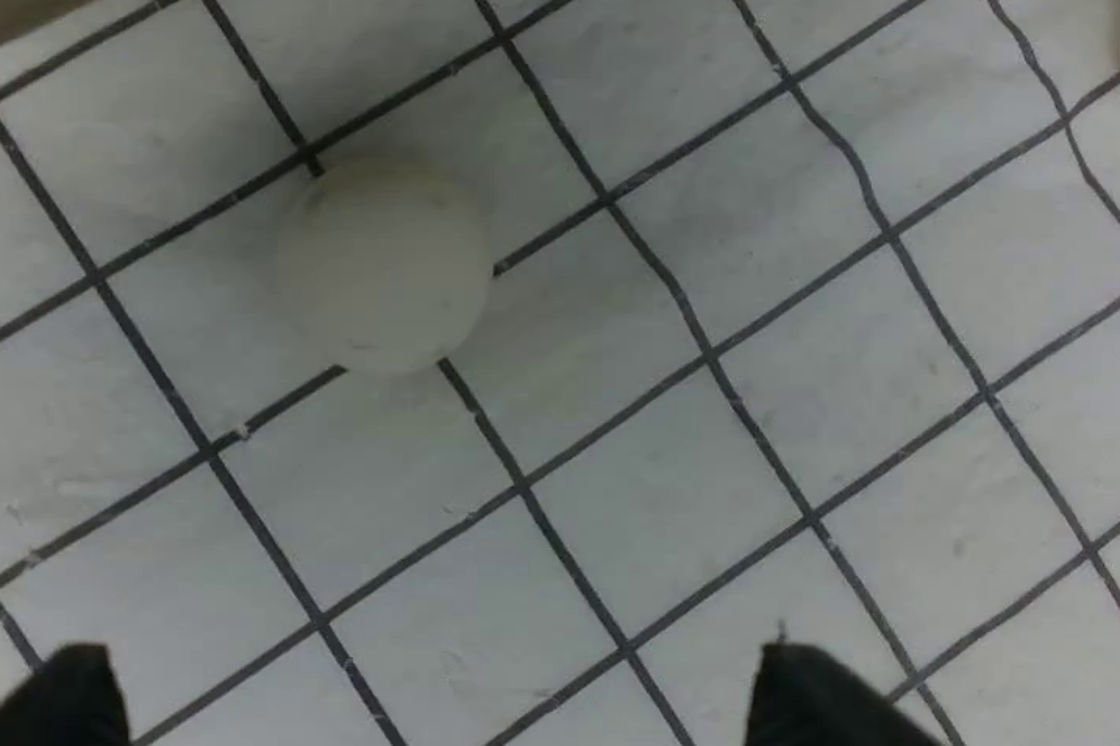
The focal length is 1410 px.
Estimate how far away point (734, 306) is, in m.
0.290
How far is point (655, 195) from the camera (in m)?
0.290
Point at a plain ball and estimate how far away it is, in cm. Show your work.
Pixel: (385, 261)
Endpoints: (277, 267), (491, 267)
Span in the image = 491 - 277 = 214 px
True span ≈ 4.0 cm
Depth = focal length × true span / span in the image = 1410 × 4.0 / 214 = 26.4 cm
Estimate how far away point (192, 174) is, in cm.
27.6
